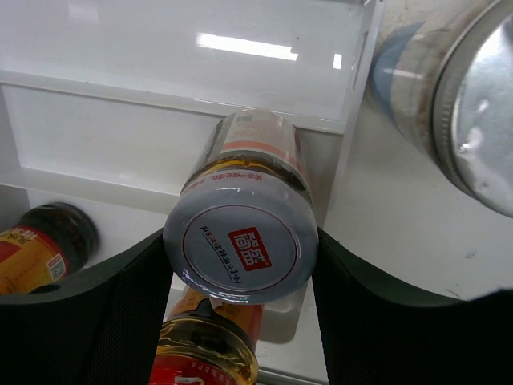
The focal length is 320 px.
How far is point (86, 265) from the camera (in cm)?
30.5
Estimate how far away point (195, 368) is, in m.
0.143
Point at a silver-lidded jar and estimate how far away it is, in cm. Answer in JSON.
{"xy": [442, 74], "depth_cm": 7.6}
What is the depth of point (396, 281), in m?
0.084
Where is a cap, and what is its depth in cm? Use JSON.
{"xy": [241, 241], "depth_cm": 11.7}
